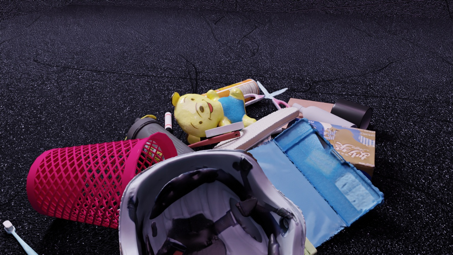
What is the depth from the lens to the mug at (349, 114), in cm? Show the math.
Opposite edges: (333, 105), (370, 120)
True span across the line of sight ≈ 11.2 cm
Span in pixels = √((370 - 333)² + (120 - 105)²) = 40 px
Focal length ≈ 320 px
Depth = focal length × true span / span in pixels = 320 × 11.2 / 40 = 89.6 cm
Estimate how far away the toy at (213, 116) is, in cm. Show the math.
Opposite edges: (175, 119), (244, 97)
True span across the line of sight ≈ 19.6 cm
Span in pixels = √((244 - 175)² + (119 - 97)²) = 72 px
Depth = focal length × true span / span in pixels = 320 × 19.6 / 72 = 87.1 cm
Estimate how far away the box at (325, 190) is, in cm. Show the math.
Opposite edges: (286, 129), (350, 225)
True span across the line of sight ≈ 22.7 cm
Span in pixels = √((350 - 286)² + (225 - 129)²) = 115 px
Depth = focal length × true span / span in pixels = 320 × 22.7 / 115 = 63.2 cm
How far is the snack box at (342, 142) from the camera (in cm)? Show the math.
Opposite edges: (308, 120), (373, 172)
True span across the line of sight ≈ 19.3 cm
Span in pixels = √((373 - 308)² + (172 - 120)²) = 83 px
Depth = focal length × true span / span in pixels = 320 × 19.3 / 83 = 74.4 cm
